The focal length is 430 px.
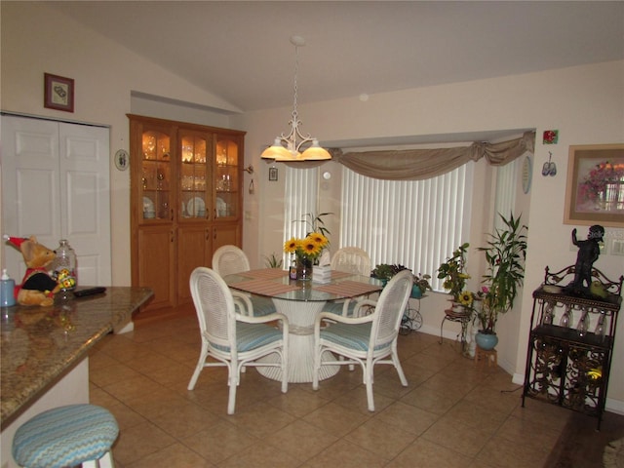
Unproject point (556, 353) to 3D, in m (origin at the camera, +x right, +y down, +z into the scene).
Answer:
(1.66, 0.81, 2.91)

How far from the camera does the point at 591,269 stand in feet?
9.46

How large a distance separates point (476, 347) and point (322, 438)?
74.0 inches

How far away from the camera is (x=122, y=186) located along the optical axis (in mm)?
4270

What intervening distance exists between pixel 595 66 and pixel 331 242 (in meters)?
3.16

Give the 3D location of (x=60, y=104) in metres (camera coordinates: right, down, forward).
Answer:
(-2.19, -1.13, 3.74)

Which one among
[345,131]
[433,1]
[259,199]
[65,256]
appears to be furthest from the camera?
[259,199]

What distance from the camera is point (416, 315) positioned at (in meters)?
4.68

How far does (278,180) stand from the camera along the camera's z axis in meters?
5.42

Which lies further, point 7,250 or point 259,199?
point 259,199

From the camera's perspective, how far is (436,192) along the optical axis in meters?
4.47

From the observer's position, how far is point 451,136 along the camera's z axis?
3840 mm

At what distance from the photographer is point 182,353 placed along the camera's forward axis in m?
3.87

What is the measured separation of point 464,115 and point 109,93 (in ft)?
10.7

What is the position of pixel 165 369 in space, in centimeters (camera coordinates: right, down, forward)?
(-121, 111, 353)

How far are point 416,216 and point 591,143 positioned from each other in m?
1.87

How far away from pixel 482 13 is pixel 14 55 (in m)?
3.54

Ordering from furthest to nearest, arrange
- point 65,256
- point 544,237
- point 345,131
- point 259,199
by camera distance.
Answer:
point 259,199 > point 345,131 > point 544,237 > point 65,256

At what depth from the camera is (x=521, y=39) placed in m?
2.84

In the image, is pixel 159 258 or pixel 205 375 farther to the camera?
pixel 159 258

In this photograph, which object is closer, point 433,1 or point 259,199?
point 433,1

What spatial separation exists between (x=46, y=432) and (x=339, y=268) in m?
2.91

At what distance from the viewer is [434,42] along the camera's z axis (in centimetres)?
311
